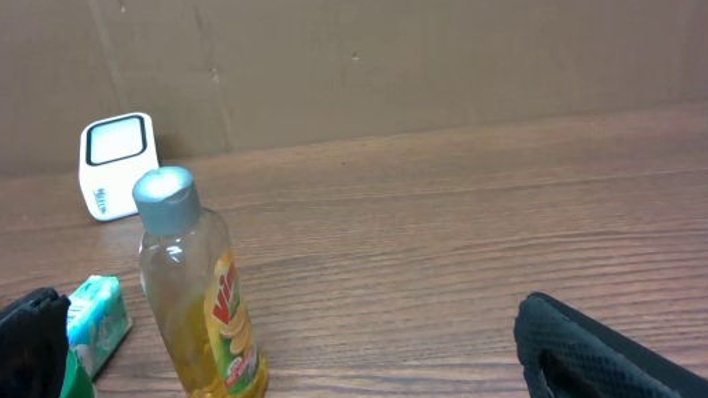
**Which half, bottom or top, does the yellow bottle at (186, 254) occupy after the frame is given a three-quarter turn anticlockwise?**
Top

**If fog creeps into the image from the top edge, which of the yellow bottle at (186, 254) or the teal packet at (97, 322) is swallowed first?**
The yellow bottle

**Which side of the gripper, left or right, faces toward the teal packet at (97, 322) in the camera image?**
Left

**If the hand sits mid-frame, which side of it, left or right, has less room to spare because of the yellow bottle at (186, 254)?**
Left

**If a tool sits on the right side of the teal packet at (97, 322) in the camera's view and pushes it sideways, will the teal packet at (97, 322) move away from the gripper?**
Yes

